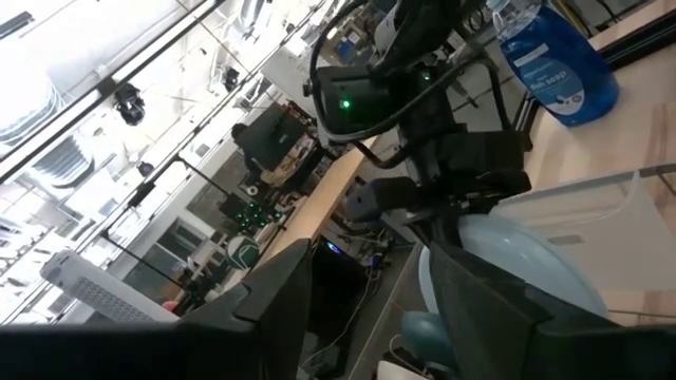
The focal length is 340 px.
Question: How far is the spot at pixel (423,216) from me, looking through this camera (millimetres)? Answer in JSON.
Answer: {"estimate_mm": 291}

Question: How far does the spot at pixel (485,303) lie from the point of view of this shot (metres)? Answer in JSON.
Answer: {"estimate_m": 0.072}

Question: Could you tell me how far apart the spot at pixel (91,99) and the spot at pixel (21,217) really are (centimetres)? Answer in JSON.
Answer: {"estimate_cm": 217.3}

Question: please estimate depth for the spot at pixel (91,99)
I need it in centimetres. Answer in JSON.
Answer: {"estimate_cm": 233.2}

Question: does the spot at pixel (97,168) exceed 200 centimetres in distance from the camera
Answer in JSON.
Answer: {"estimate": true}

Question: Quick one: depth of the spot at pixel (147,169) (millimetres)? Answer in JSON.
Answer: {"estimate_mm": 4347}

